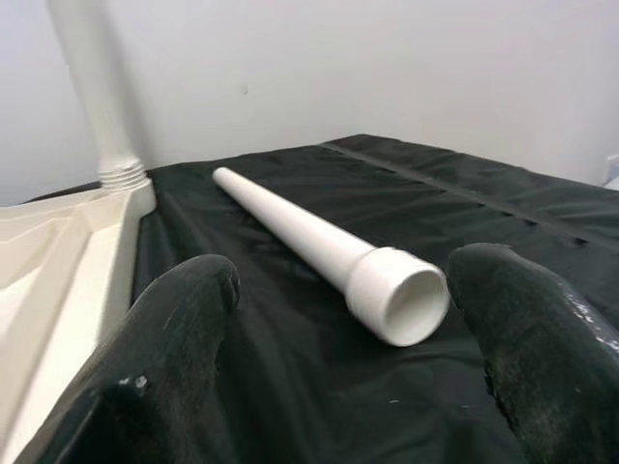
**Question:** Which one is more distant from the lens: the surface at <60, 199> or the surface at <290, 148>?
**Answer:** the surface at <290, 148>

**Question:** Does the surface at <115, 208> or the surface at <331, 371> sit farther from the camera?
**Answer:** the surface at <115, 208>

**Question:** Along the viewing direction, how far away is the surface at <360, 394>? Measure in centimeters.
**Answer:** 19.3 centimetres

